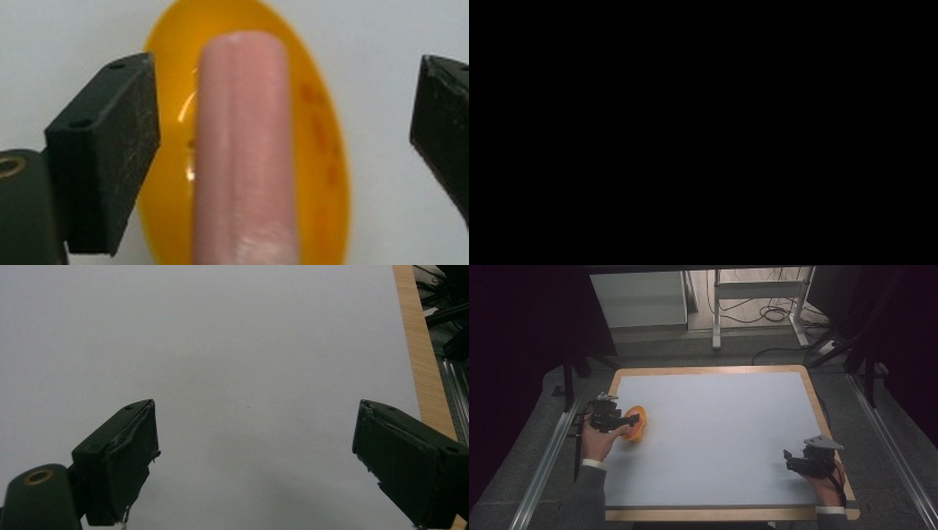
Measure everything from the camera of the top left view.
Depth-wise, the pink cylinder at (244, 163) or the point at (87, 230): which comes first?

the point at (87, 230)

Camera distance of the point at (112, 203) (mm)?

84 millimetres

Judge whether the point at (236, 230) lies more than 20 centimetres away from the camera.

nope

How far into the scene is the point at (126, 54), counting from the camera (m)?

0.217 metres

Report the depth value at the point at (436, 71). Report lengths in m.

0.095 metres

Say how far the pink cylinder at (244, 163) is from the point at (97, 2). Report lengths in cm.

14.7 centimetres

